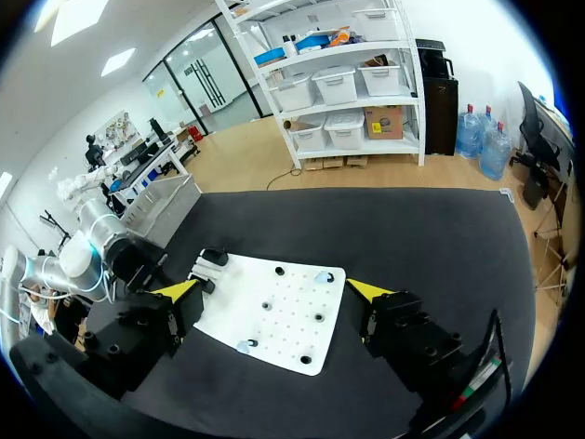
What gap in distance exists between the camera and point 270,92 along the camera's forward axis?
1283 millimetres

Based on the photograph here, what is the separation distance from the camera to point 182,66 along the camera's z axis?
2.601 metres

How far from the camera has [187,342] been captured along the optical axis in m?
0.261

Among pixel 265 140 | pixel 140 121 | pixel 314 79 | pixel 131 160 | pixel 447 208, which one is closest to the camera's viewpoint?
pixel 447 208

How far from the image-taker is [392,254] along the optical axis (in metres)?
0.267

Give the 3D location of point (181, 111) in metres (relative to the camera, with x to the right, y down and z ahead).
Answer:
(-2.524, -2.518, 3.520)

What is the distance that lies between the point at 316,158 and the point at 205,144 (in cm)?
281.9

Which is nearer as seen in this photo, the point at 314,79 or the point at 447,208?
the point at 447,208

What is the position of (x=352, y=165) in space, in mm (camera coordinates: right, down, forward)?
(531, -469, 1615)

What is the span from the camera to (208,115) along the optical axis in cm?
358.5

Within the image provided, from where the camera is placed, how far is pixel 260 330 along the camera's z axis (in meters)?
0.248

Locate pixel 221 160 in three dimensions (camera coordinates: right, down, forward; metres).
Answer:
(-1.011, -0.853, 2.621)

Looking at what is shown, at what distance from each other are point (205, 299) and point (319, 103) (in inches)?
56.64

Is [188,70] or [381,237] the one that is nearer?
[381,237]

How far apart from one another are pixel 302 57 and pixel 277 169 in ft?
3.780

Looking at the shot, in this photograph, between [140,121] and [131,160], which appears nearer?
[131,160]

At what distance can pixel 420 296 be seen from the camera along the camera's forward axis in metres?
0.211

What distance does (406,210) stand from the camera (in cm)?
30.5

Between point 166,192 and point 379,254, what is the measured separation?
29.77 inches

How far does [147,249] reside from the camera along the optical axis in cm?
48.9

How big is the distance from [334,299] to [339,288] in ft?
0.057

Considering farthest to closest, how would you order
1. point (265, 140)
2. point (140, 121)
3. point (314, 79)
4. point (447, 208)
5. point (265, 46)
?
point (140, 121)
point (265, 140)
point (265, 46)
point (314, 79)
point (447, 208)

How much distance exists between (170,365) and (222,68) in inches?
158.20
